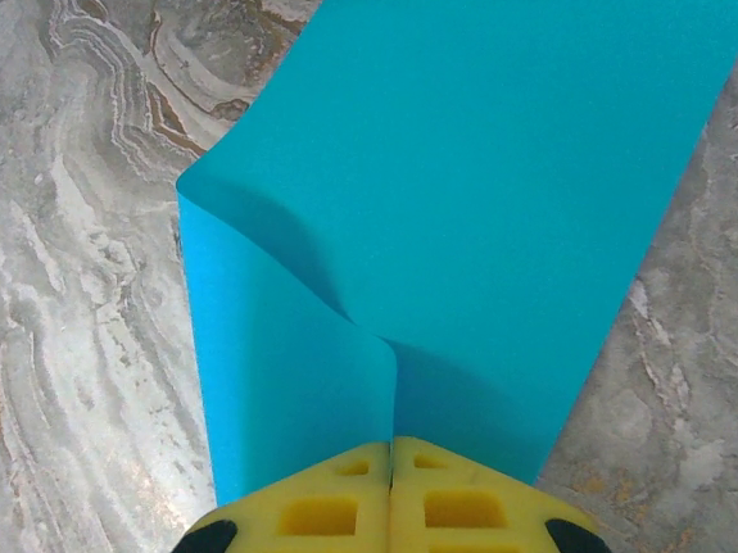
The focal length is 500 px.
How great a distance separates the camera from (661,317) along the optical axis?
0.094 meters

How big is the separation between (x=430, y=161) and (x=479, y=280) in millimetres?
29

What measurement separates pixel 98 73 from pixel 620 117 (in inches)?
5.45

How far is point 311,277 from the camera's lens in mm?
111

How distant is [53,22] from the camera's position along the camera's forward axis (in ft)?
0.506

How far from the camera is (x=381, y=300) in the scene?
0.345 ft

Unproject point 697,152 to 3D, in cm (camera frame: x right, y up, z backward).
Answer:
(6.9, 2.6, -10.2)

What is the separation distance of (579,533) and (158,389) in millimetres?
90

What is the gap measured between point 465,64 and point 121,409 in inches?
4.34

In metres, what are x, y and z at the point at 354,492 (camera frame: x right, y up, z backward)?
(-0.002, -0.031, -0.072)

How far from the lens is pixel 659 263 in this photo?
0.319 feet

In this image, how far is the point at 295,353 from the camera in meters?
0.106

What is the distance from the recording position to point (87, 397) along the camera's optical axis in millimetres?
116

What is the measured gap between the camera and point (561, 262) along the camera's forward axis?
9.8cm

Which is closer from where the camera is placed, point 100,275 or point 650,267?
point 650,267

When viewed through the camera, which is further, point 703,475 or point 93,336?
point 93,336

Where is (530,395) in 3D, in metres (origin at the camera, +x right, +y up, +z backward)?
(0.030, -0.022, -0.093)

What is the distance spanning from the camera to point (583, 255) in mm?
97

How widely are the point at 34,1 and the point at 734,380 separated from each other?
0.698 ft

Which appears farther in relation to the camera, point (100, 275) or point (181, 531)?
point (100, 275)
